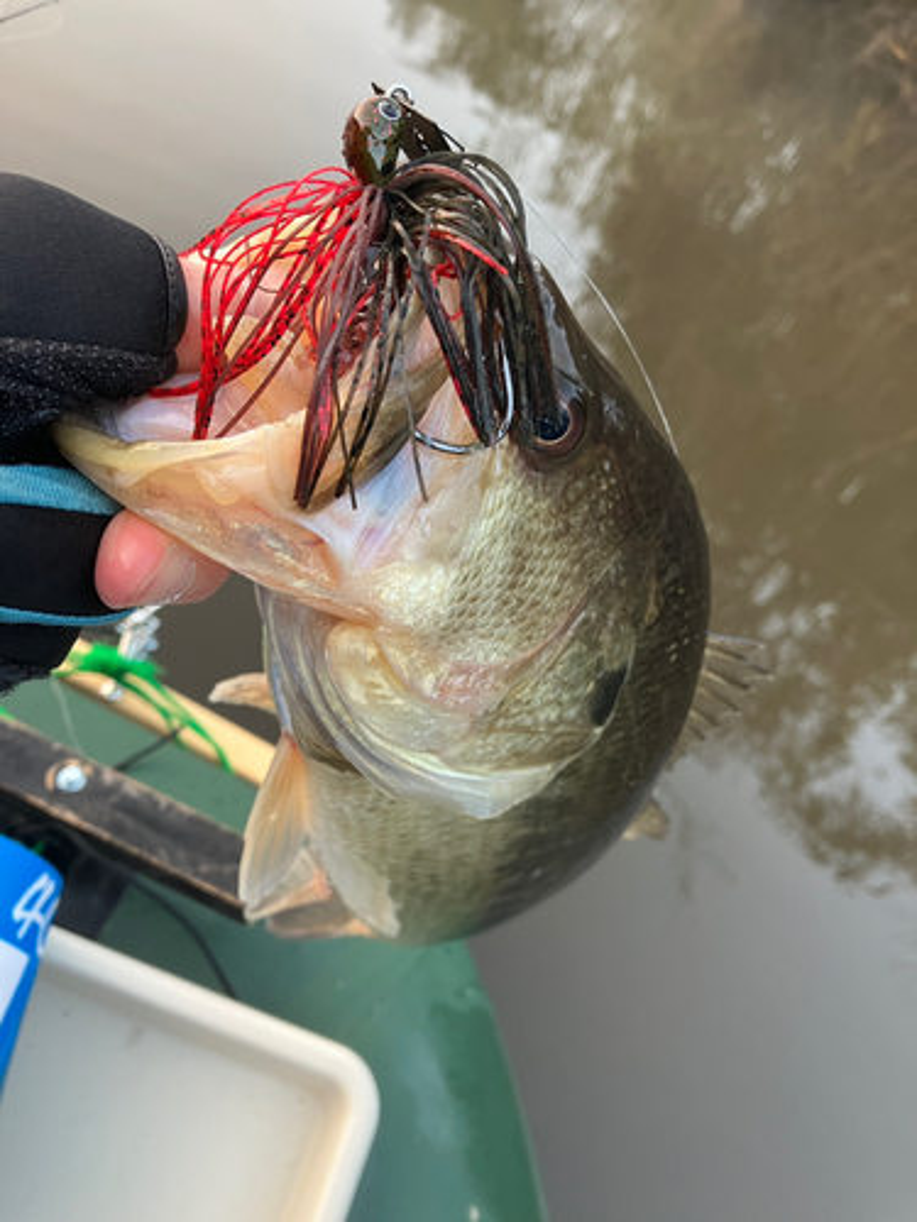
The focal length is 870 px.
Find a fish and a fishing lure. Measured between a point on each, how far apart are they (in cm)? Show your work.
Fish: at (431, 548), depth ≈ 17.7 cm
Fishing lure: at (375, 282), depth ≈ 15.2 cm
Gap in the image plane ≈ 4.6 cm
Depth gap = 17.7 − 15.2 = 2.5 cm
Total distance = √(gap in the image plane² + depth gap²) = √(4.6² + 2.5²) = 5.2 cm
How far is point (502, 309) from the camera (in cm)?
16.0
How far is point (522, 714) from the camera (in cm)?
20.8
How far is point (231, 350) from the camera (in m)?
0.176
